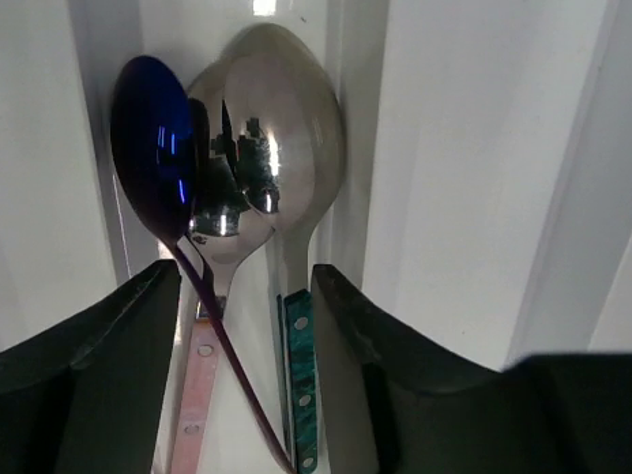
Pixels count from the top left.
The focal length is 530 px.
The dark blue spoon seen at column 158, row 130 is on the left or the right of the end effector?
left

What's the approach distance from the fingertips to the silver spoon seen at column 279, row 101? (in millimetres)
45 millimetres

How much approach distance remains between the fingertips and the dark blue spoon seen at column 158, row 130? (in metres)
0.029 metres

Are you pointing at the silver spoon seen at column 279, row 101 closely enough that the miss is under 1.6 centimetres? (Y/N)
N

